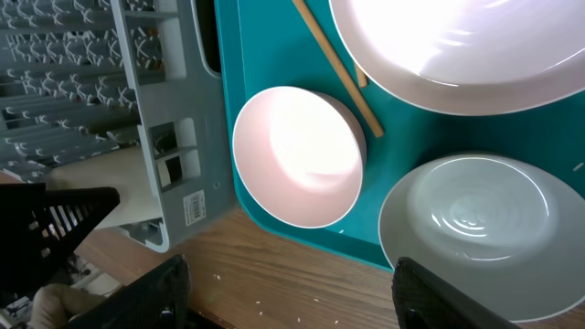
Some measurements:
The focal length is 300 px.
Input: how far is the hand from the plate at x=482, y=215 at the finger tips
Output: 0.189 m.
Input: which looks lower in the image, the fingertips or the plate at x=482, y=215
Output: The fingertips.
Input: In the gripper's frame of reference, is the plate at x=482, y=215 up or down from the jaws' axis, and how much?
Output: 0.055 m down.
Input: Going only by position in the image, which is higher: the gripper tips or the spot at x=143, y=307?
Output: The gripper tips.
